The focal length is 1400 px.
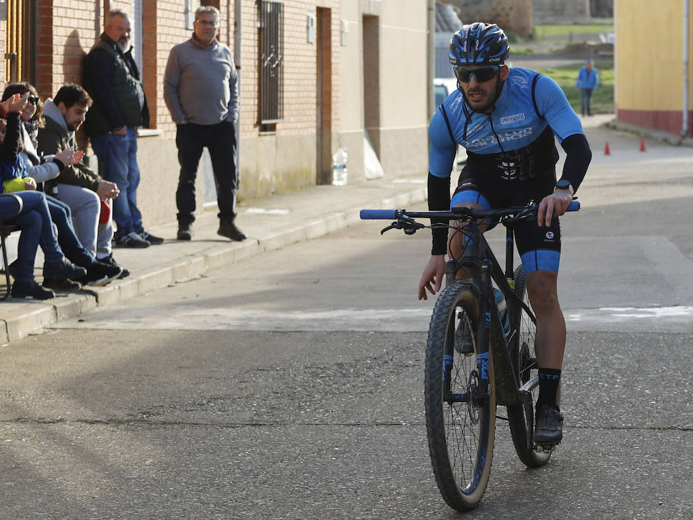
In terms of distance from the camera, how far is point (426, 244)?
552 inches

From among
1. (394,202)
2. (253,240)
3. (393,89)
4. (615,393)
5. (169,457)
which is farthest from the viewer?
(393,89)

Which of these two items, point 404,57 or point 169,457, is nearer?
point 169,457

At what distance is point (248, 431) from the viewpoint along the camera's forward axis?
20.1 feet

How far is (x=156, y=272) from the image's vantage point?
35.9 feet

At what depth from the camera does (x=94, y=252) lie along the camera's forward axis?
10.5 m

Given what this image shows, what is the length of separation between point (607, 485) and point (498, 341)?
28.0 inches

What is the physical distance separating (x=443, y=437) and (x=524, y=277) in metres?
1.04

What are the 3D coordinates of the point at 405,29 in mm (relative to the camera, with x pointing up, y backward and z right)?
(4017, -24443, 1025)

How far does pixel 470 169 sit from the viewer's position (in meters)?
5.43

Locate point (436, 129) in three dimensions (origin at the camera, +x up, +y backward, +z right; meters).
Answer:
(0.49, -5.30, 0.34)

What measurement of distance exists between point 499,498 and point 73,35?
27.9 ft

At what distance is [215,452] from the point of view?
5742mm

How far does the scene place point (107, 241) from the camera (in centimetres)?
1084

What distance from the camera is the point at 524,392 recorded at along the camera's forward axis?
5.28 meters

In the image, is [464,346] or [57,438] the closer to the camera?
[464,346]

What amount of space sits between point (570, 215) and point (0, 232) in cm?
842

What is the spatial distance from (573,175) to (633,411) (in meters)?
1.81

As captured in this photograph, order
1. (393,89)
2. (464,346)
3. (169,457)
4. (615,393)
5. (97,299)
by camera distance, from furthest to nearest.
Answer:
(393,89) → (97,299) → (615,393) → (169,457) → (464,346)

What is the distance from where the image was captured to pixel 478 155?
5358 mm

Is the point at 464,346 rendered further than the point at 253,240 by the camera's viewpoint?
No

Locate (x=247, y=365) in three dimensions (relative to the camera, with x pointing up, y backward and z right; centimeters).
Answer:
(-58, -768, -54)

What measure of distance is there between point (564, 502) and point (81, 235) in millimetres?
6232
